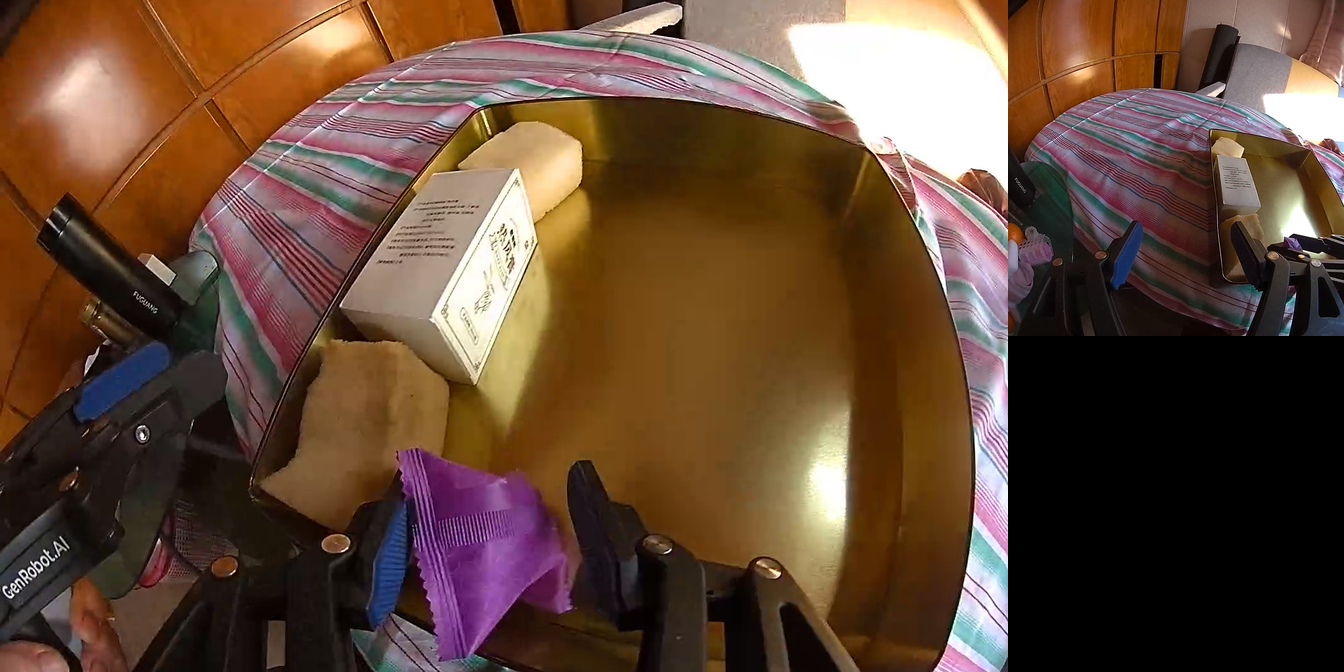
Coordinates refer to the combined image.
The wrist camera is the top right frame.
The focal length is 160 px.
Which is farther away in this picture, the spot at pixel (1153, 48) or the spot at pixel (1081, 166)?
The spot at pixel (1153, 48)
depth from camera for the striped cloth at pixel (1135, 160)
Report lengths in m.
Around 0.303 meters
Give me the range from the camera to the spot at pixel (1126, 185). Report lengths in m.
Around 0.253 meters
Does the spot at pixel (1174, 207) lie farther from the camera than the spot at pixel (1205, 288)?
Yes
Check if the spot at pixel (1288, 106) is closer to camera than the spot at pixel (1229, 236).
No
